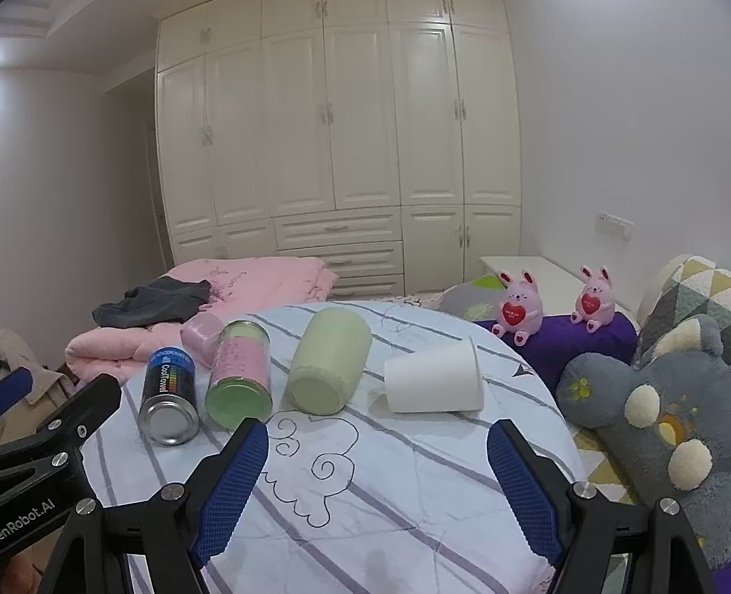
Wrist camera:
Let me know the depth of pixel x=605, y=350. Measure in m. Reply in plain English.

Pixel x=605, y=350 appears at a camera distance of 0.664 m.

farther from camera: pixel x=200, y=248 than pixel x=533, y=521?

Yes

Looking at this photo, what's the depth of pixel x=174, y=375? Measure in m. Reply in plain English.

In this image, the depth of pixel x=174, y=375 is roughly 0.301 m.

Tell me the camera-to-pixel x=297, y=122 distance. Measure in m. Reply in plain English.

The camera is separated from pixel x=297, y=122 by 1.816 m.

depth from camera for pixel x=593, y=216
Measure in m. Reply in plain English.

From the viewpoint of this photo, pixel x=593, y=216 is 1.193 m away.

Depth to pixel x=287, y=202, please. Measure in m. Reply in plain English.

From where the picture was taken, pixel x=287, y=202 is about 1.989 m away.

